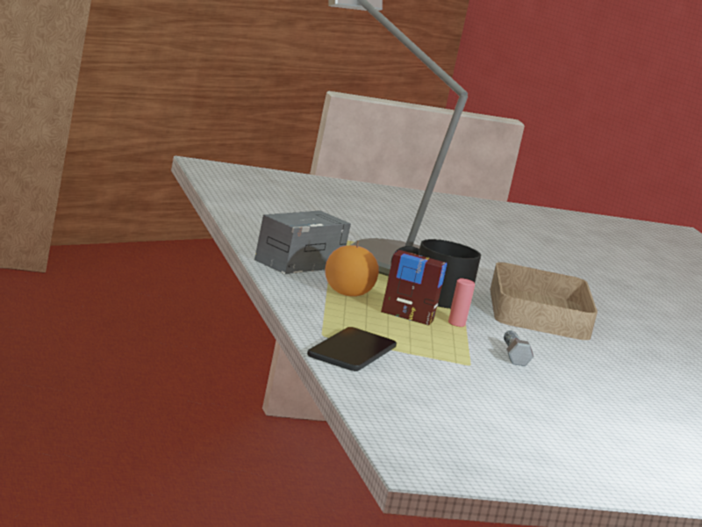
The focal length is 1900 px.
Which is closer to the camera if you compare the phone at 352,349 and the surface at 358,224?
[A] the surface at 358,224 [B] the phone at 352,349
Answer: B
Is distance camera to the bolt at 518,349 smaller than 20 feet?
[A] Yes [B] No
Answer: A
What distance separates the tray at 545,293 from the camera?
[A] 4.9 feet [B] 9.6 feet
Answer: B
